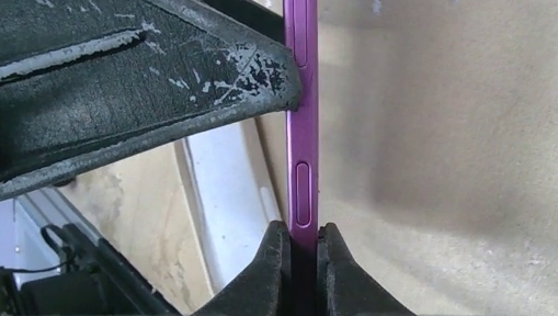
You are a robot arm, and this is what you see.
Prompt: In this image, is pixel (x=537, y=227) over 80 mm away from the camera? Answer yes or no.
Response: Yes.

Prompt: Find the depth of pixel (x=554, y=133).
Response: 151 mm.

Prompt: What's the distance to pixel (x=232, y=315) from the camera position?
Response: 78 mm.

Prompt: How far away does pixel (x=344, y=291) sit from the point where this was shot?
Response: 89 mm.

Prompt: Find which of pixel (x=470, y=168) and pixel (x=374, y=196) lies farther from the camera.
Response: Pixel (x=374, y=196).

Prompt: Does the gap between the lens and pixel (x=144, y=314) exceed 160 mm? Answer yes or no.
Response: Yes.

Prompt: What's the 3D distance pixel (x=374, y=196) to pixel (x=344, y=291)?
Response: 125 mm.

